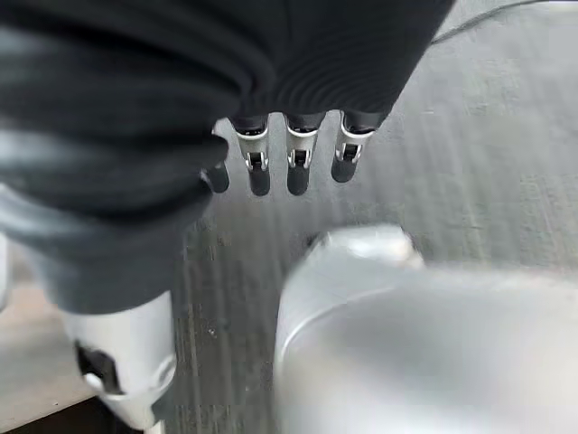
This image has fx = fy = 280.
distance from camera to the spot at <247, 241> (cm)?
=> 60.9
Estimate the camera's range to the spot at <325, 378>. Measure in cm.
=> 12.8
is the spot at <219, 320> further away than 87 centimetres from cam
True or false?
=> false
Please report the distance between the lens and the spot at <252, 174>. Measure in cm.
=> 17.9
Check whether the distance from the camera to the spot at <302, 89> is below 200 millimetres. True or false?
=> true
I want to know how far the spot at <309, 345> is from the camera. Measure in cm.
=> 10.0
